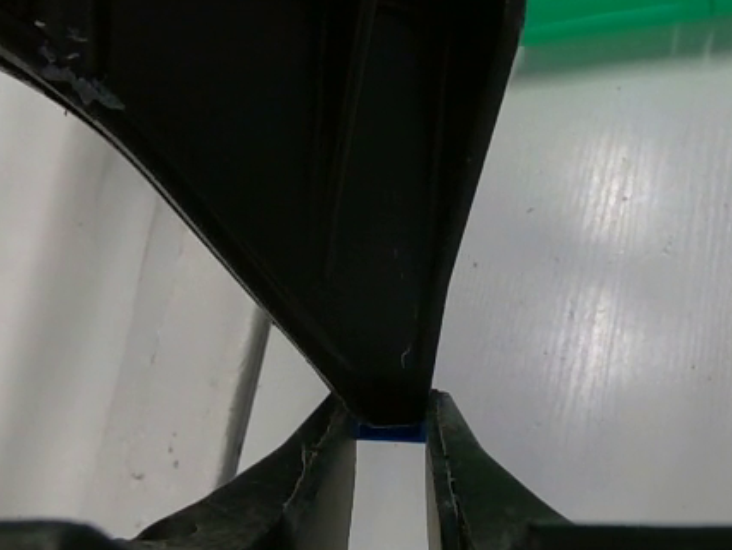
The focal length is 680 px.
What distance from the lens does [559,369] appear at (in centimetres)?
33.2

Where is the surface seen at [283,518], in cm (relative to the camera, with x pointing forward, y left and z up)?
(7.8, 1.0, -2.9)

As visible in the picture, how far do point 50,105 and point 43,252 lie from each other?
0.160 meters

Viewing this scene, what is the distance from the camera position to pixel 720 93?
329 millimetres

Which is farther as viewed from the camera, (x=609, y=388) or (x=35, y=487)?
(x=35, y=487)

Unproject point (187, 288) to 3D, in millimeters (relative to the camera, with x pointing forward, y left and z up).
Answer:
(495, 127, -11)

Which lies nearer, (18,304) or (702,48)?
(702,48)

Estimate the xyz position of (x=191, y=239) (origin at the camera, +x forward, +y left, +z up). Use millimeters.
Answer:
(509, 128, 26)

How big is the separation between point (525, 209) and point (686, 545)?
34.9 centimetres

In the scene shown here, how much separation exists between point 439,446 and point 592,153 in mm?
289

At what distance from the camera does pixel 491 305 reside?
14.31 inches

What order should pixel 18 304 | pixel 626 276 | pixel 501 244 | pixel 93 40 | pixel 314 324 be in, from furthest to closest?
pixel 18 304, pixel 501 244, pixel 626 276, pixel 314 324, pixel 93 40

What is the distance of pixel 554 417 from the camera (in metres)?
0.326

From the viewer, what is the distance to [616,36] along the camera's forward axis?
0.370 metres

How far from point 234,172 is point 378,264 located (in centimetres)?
2.8

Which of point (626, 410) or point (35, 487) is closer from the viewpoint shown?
point (626, 410)

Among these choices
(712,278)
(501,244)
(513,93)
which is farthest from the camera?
(513,93)

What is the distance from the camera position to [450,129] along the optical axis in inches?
4.37

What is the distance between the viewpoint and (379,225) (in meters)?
0.113

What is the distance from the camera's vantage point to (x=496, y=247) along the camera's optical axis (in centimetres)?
37.3

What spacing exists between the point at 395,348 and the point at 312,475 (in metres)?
0.032

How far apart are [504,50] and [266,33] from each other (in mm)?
35

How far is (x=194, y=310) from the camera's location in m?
0.484
